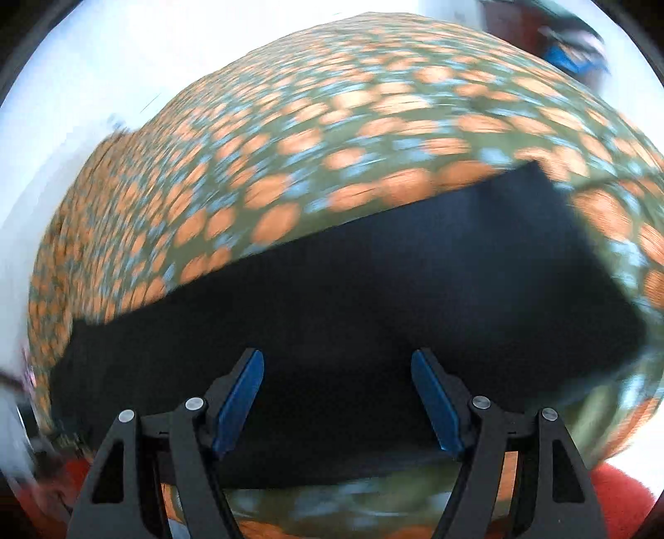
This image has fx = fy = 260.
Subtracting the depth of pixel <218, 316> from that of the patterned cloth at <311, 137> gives 78 millimetres.
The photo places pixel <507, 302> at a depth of 100 millimetres.
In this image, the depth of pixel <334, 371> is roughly 120 millimetres.
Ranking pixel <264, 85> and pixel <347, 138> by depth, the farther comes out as pixel <264, 85>.
